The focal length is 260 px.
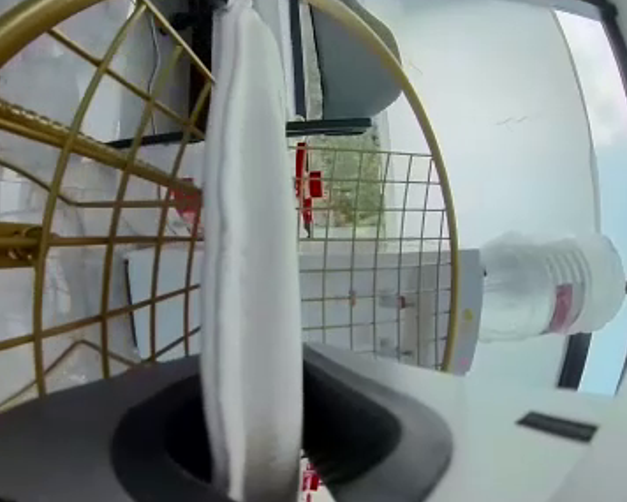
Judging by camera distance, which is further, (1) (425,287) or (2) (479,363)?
(2) (479,363)

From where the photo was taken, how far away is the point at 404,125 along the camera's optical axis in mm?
1111

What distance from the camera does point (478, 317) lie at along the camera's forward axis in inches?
20.05

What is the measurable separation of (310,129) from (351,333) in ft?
1.320

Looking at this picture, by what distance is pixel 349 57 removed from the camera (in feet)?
2.126

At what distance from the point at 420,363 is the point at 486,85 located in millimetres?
1288

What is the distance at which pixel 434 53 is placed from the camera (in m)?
1.047

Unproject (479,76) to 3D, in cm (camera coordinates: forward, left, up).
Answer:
(104.2, -84.3, 79.7)

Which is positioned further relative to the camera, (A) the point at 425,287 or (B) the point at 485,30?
(B) the point at 485,30

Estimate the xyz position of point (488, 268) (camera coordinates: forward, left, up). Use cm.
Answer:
(57.6, -40.1, -4.9)

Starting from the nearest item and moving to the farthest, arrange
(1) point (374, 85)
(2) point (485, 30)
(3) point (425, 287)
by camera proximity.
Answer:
(3) point (425, 287) → (1) point (374, 85) → (2) point (485, 30)

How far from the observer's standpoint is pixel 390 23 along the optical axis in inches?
40.90

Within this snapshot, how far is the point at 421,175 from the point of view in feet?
3.722

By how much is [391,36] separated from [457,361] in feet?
2.890

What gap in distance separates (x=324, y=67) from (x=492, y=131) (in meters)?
0.900

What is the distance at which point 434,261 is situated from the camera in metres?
0.498

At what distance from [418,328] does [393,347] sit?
2.37 inches

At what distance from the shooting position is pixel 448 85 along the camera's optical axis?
1.066 m

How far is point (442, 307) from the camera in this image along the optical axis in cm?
50.5

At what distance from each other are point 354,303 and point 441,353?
0.207 m

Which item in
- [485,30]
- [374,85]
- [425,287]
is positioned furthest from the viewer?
[485,30]

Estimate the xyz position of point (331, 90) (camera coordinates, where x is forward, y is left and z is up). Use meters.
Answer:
(0.682, -0.066, 0.457)
